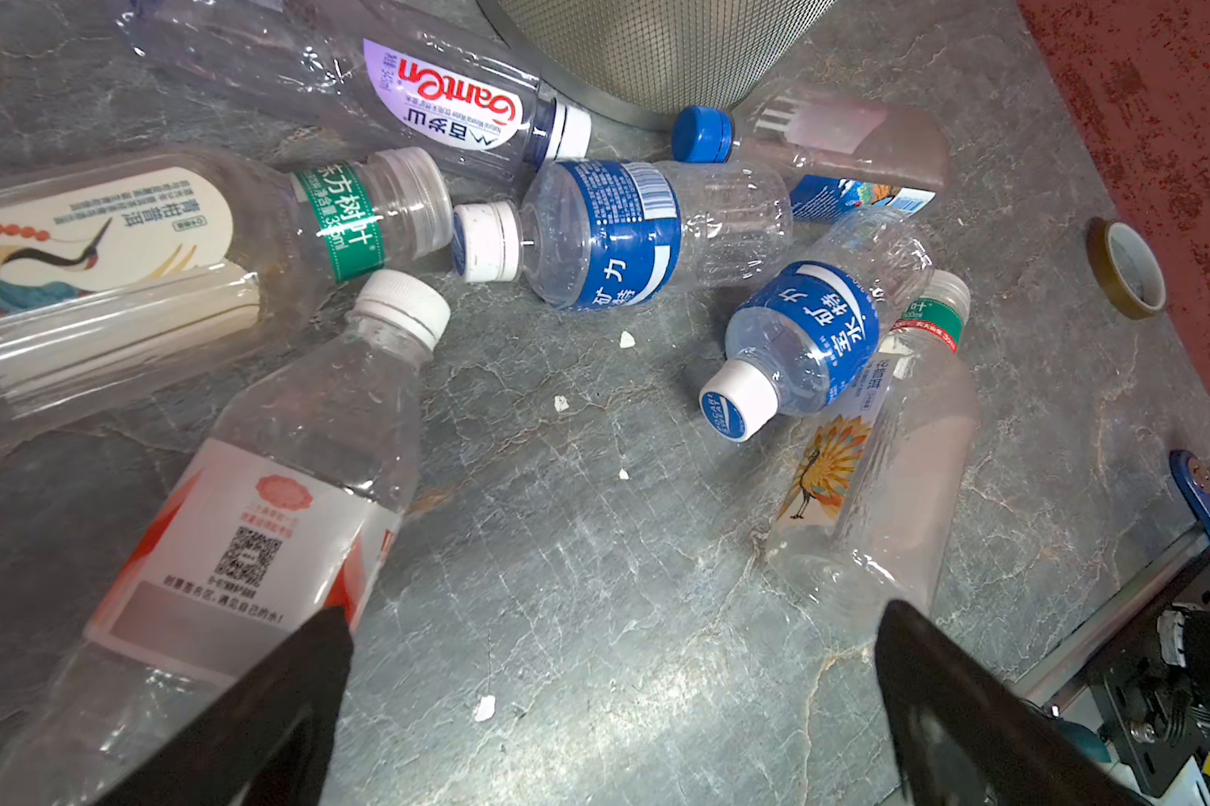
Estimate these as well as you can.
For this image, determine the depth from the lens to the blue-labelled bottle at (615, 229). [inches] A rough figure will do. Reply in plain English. The camera is separated from the blue-labelled bottle at (615, 229) by 9 in.
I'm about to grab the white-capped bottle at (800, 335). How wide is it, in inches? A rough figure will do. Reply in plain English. To grasp the white-capped bottle at (800, 335), the gripper must open about 2 in.
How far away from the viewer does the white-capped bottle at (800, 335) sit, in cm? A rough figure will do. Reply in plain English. From the lens, the white-capped bottle at (800, 335) is about 24 cm away.
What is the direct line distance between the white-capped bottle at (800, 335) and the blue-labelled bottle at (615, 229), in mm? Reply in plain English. The Euclidean distance from the white-capped bottle at (800, 335) to the blue-labelled bottle at (615, 229) measures 98 mm.
